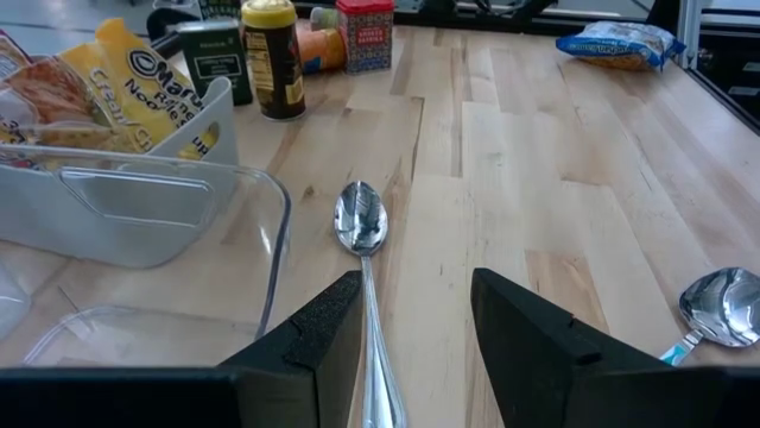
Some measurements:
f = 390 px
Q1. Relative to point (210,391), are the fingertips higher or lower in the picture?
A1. Higher.

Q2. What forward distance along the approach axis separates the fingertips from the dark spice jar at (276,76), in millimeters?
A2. 307 mm.

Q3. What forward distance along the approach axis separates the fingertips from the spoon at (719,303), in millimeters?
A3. 100 mm.

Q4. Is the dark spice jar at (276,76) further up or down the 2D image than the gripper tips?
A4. Up.

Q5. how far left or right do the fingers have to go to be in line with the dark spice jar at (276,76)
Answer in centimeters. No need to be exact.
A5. Left 12 cm.

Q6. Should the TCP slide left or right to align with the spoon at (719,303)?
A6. Right.

